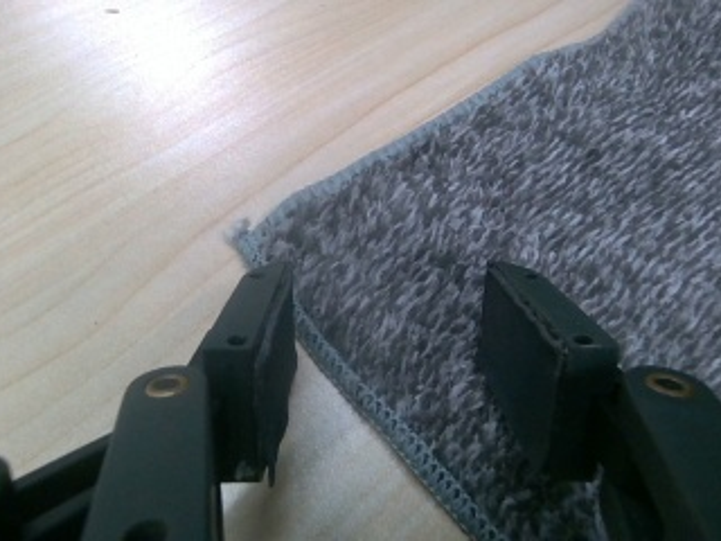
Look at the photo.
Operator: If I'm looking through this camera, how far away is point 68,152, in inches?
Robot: 5.4 in
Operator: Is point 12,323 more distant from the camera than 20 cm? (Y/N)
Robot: N
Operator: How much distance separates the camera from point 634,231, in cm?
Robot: 11.3 cm
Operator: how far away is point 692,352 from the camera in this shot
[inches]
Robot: 3.8 in
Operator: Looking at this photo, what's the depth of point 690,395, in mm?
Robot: 66 mm
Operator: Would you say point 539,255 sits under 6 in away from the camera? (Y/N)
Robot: Y
